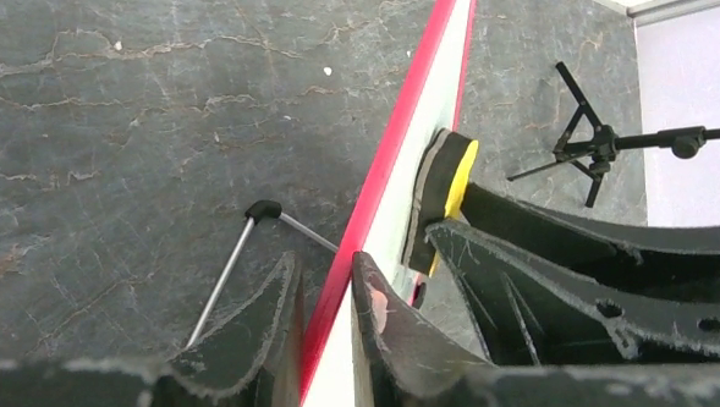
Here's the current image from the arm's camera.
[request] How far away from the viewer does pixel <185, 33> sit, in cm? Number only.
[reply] 32.6
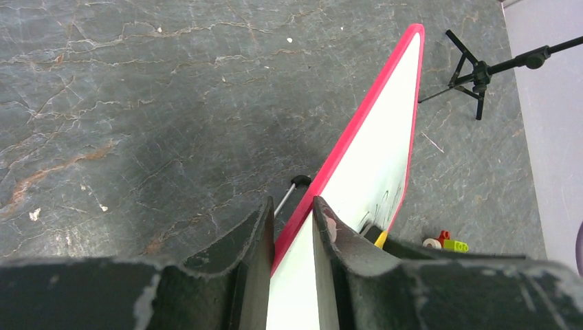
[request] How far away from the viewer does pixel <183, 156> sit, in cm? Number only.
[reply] 30.7
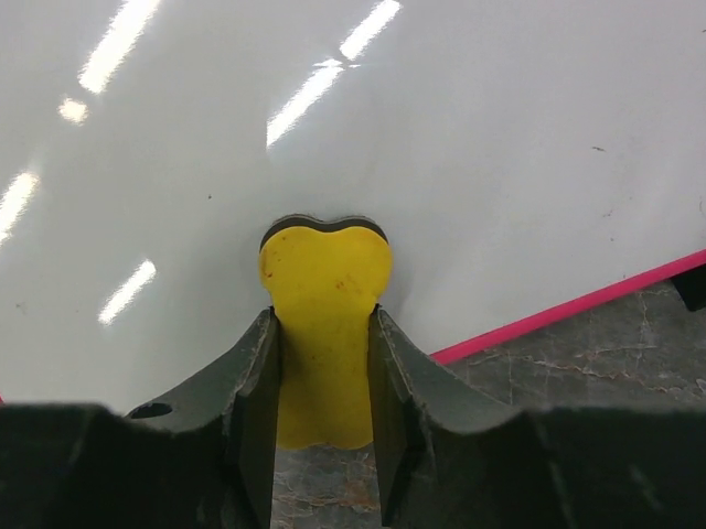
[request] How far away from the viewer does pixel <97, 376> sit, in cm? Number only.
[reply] 14.4
